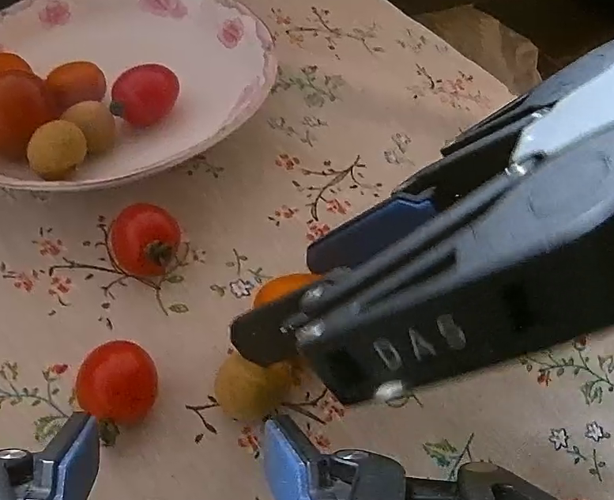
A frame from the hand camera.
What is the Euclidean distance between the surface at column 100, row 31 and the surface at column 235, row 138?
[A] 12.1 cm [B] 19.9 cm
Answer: A
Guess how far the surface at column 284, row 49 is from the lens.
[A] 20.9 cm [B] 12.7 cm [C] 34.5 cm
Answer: C
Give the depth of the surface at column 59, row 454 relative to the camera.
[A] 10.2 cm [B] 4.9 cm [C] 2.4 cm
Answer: A
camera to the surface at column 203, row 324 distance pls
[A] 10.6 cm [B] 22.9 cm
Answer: B
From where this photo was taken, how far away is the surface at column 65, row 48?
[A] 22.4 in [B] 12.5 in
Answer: B
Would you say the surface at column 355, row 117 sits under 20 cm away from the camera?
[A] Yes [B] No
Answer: B
